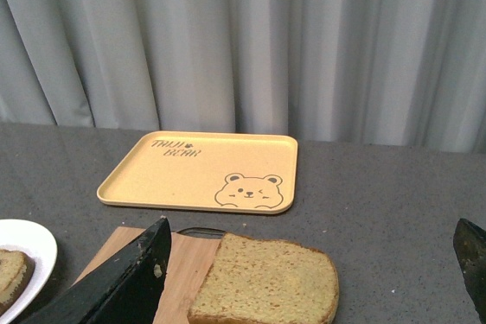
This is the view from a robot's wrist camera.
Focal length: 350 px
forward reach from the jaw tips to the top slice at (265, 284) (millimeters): 170
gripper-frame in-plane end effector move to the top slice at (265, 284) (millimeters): 21 left and 239 down
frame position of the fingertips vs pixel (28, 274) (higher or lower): higher
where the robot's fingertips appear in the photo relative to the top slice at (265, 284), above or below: above
